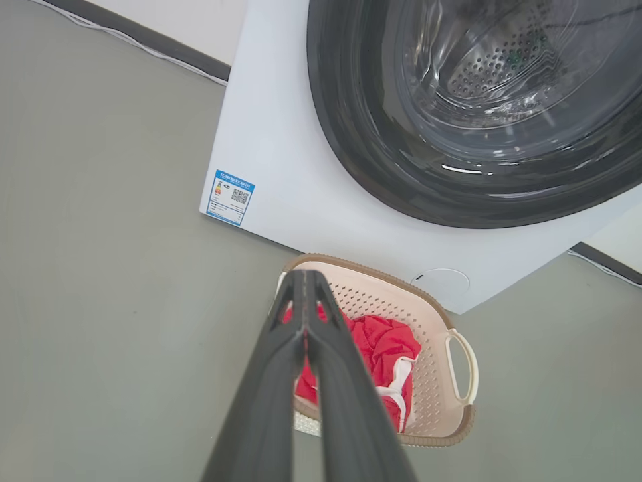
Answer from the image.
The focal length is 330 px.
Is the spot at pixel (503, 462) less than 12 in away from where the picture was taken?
no
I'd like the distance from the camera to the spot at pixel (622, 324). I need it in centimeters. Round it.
The spot at pixel (622, 324) sits about 114 cm away.
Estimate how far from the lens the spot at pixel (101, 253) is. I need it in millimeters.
It's about 531 mm away.
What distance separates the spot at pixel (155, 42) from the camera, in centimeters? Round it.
94 cm from the camera.
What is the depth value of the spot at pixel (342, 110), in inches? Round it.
Close to 17 in.
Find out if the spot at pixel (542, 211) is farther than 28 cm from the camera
yes
